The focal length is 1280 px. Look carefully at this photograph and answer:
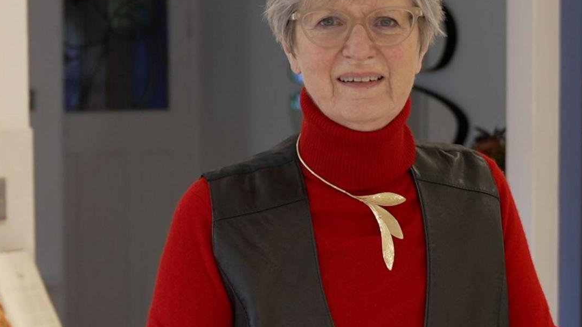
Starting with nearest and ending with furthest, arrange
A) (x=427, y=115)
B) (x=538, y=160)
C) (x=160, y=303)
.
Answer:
1. (x=160, y=303)
2. (x=538, y=160)
3. (x=427, y=115)

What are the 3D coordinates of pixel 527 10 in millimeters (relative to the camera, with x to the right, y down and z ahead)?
(714, -463, 3851)

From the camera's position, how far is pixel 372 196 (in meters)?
1.43

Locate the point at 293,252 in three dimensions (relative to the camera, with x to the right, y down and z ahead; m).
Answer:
(0.00, 0.10, 1.39)

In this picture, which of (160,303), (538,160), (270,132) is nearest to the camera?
(160,303)

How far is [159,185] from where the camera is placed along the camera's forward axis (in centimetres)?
704

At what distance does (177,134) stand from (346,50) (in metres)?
5.79

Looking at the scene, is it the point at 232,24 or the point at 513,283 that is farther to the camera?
the point at 232,24

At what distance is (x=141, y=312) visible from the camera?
6.93 m

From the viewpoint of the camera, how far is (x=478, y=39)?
5026 mm

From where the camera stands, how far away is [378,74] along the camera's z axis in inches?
54.8

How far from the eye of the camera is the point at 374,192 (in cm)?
144

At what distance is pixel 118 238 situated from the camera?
692 centimetres

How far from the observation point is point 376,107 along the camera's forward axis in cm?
140

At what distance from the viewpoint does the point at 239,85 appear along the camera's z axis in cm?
699

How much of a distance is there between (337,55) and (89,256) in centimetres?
562

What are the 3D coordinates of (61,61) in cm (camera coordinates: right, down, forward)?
(-107, -47, 606)

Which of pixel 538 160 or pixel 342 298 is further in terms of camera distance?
pixel 538 160

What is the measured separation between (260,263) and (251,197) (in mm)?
85

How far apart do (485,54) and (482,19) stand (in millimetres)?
139

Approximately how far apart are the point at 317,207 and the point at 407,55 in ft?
0.65

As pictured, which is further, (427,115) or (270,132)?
(270,132)

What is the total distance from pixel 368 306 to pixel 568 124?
259 cm
